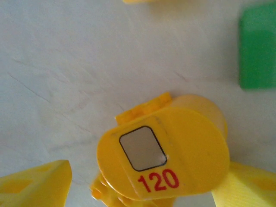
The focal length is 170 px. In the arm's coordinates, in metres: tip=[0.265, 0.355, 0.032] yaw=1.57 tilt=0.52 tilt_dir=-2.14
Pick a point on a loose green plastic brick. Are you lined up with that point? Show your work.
Loose green plastic brick: at (257, 51)
Where the gripper would land: (138, 167)
Offset right in the picture ≈ 0.048 m
Offset up in the picture ≈ 0.059 m
Picture right, in the arm's axes = (cos(yaw), sin(yaw)) = (cos(1.57), sin(1.57)) = (0.001, 1.000)
Picture up, in the arm's axes = (-sin(yaw), cos(yaw)) = (-1.000, 0.001)
Move = offset right · picture right + offset up · picture up = 0.048 · (0.001, 1.000) + 0.059 · (-1.000, 0.001) = (-0.059, 0.048) m
Target = tip + move = (0.265, 0.355) + (-0.059, 0.048) = (0.206, 0.403) m
Length of the move = √((-0.059)² + 0.048²) = 0.076 m
Lined up (within 0.02 m)? 0.076 ≥ 0.02, so no
